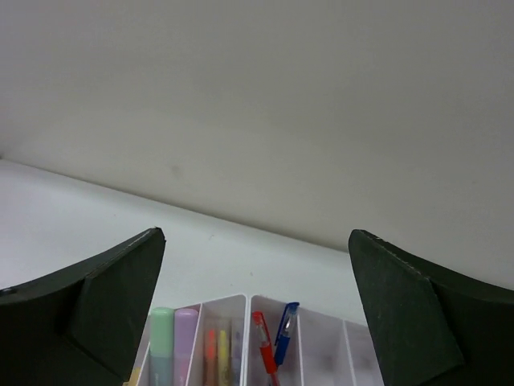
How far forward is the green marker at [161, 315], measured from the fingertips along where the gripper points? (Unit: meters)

roughly 0.028 m

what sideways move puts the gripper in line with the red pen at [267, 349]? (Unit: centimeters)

right 1.2 cm

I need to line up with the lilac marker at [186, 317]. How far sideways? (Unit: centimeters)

left 6.6 cm

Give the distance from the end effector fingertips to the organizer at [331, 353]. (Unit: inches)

roughly 10.6 in

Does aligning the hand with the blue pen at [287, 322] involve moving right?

yep

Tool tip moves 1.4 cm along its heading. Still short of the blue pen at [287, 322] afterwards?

yep

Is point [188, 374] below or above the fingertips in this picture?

below

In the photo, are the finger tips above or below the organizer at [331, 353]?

above

